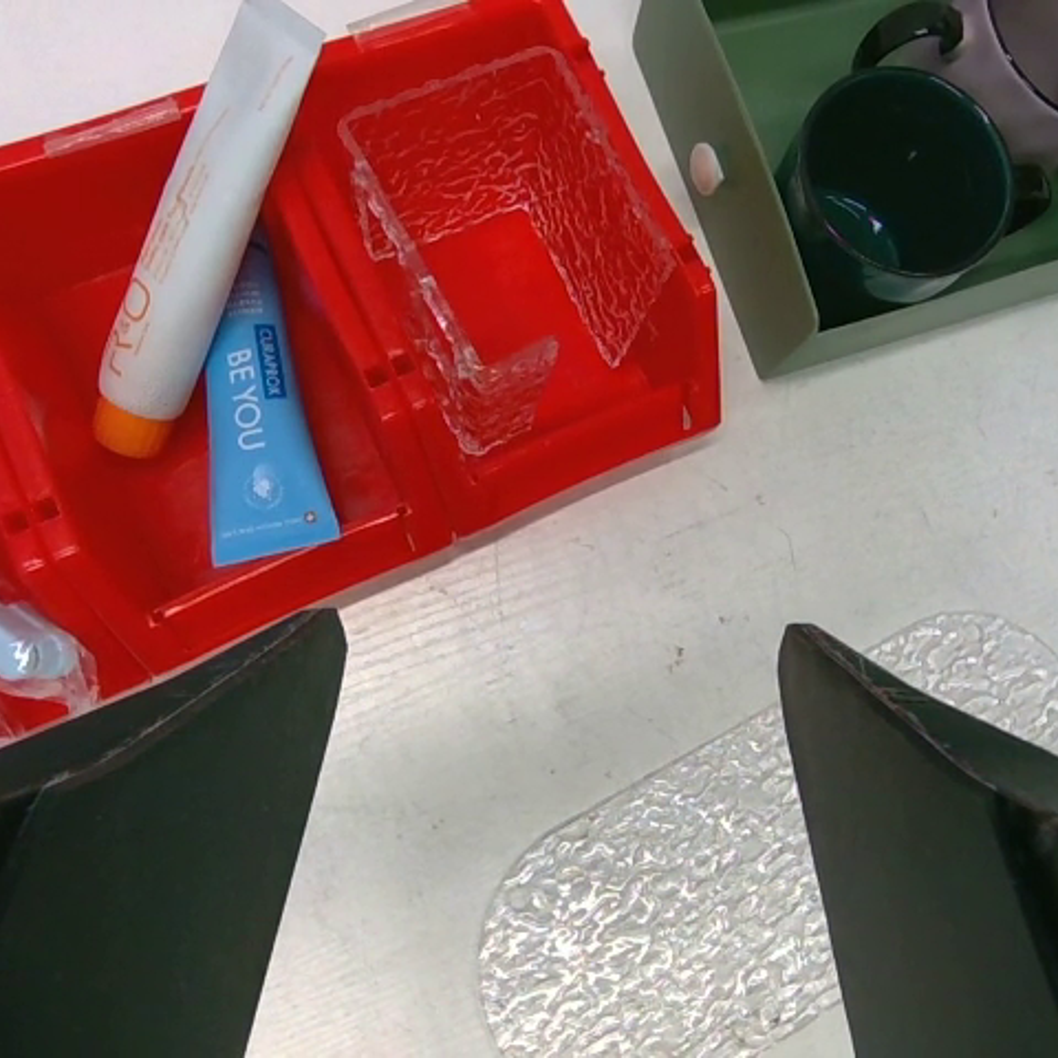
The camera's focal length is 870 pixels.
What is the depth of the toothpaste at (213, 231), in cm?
29.3
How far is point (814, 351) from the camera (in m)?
0.365
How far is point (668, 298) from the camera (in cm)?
33.1
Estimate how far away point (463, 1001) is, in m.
0.335
